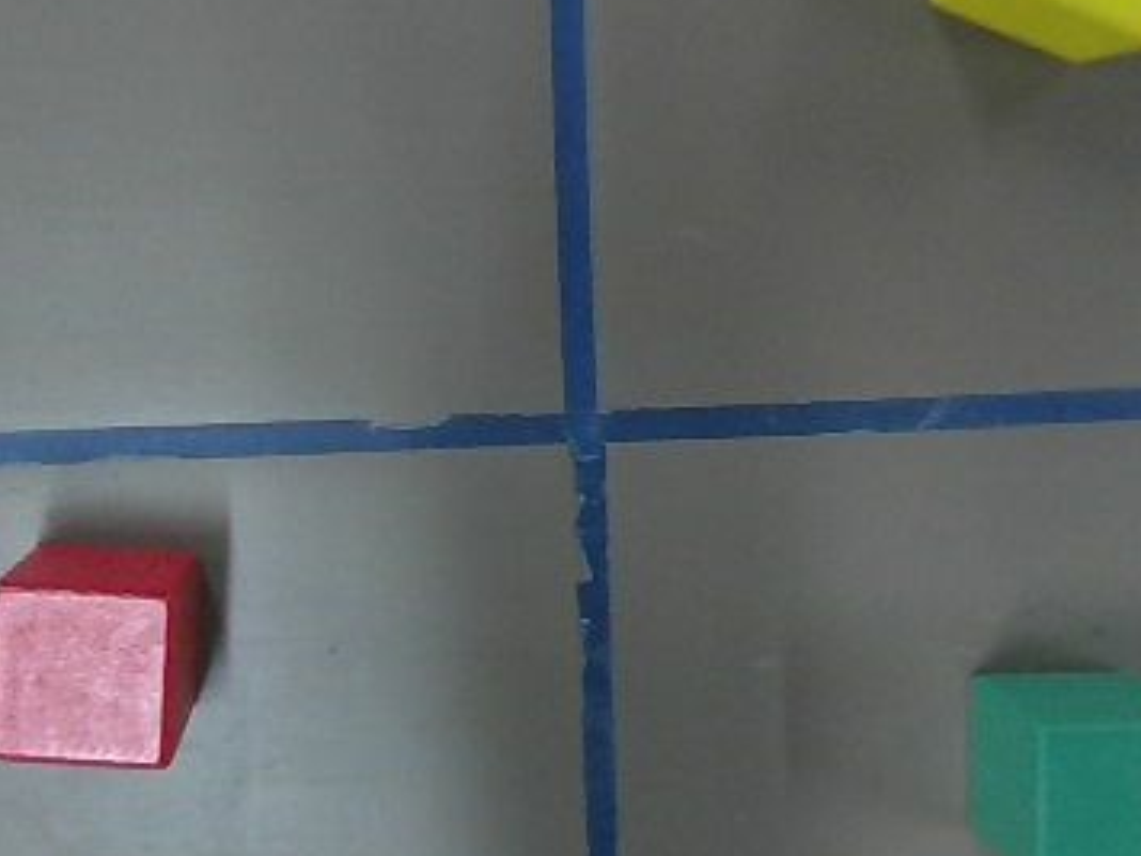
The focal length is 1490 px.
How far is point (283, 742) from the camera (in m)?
0.448
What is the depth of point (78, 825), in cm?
45.1
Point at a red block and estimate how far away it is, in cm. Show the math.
Pixel: (91, 626)
Edges: (89, 761), (100, 549)
Span in pixels = √((100 − 89)² + (761 − 549)²) = 212 px
Physical span ≈ 6.0 cm
Distance = focal length × physical span / span in pixels = 1490 × 6.0 / 212 = 42.2 cm
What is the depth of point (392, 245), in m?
0.430
